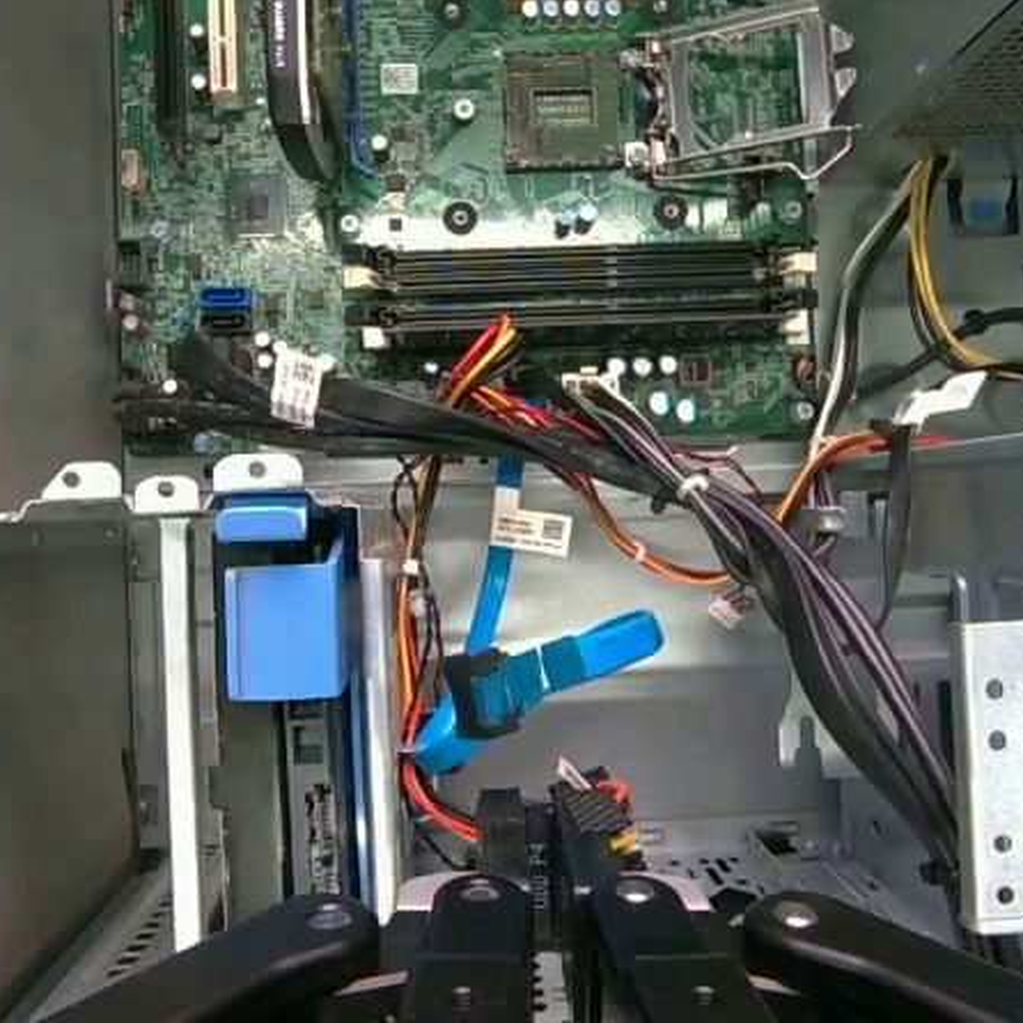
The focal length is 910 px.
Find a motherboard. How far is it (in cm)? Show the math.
Location: (400, 134)
Endpoints: (118, 180), (810, 180)
Size in pixels = 810 − 118 = 692 px
True size ≈ 24.4 cm
Depth = focal length × true size ÷ size in pixels = 910 × 24.4 ÷ 692 = 32.1 cm
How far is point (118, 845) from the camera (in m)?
0.296
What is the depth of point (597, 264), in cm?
31.4
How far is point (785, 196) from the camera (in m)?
0.323
